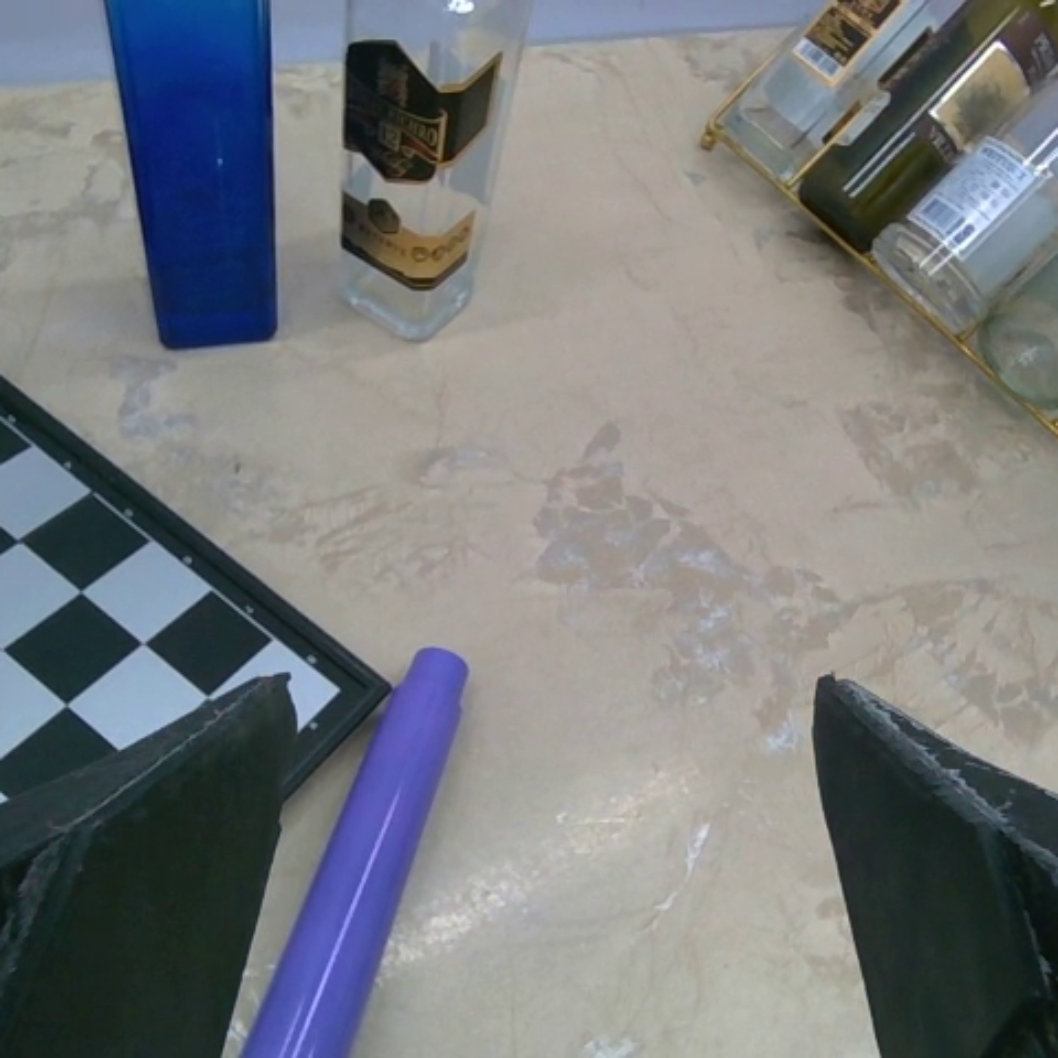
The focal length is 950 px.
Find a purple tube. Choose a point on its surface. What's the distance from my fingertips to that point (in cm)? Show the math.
Where the fingertips would meet: at (552, 693), depth ≈ 14.8 cm
Purple tube: at (305, 986), depth ≈ 31.1 cm
Forward = object depth − fingertip depth = 31.1 − 14.8 = 16.3 cm
Right of the fingertips ≈ -9.0 cm
Down from the fingertips ≈ 12.4 cm
Total distance = √(forward² + right² + down²) = √(16.3² + (-9.0)² + 12.4²) = 22.4 cm
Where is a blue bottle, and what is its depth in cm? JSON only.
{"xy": [221, 292], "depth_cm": 46.9}
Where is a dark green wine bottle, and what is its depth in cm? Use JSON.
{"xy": [988, 56], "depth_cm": 60.2}
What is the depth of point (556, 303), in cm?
58.2
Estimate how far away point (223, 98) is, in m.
0.390
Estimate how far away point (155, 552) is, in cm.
40.0
